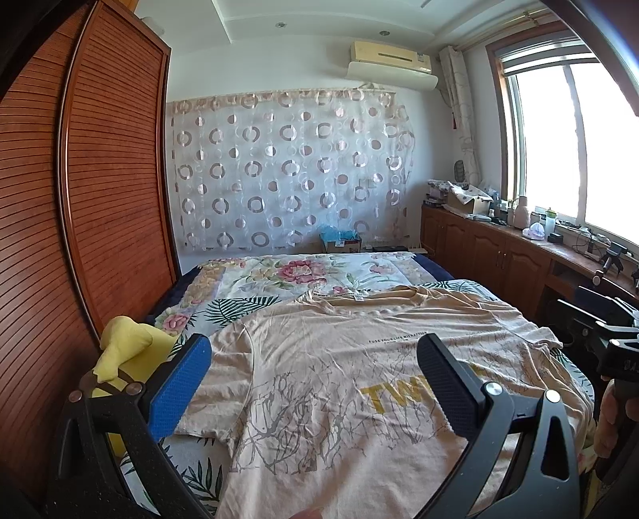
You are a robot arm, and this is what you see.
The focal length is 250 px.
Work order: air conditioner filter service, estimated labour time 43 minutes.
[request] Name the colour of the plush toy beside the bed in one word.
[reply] Yellow
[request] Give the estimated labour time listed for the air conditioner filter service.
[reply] The estimated labour time is 43 minutes.
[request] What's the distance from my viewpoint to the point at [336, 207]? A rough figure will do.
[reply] 2.2 m
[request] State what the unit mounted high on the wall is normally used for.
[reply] Cooling or heating the room
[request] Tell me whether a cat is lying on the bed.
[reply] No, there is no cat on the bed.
